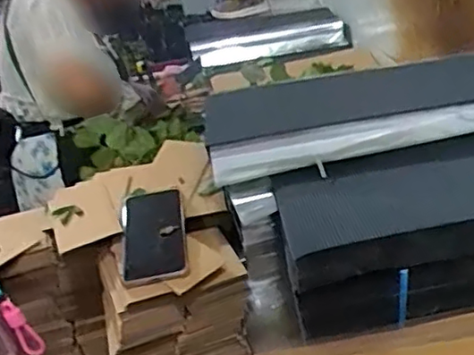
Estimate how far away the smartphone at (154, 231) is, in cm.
77.9
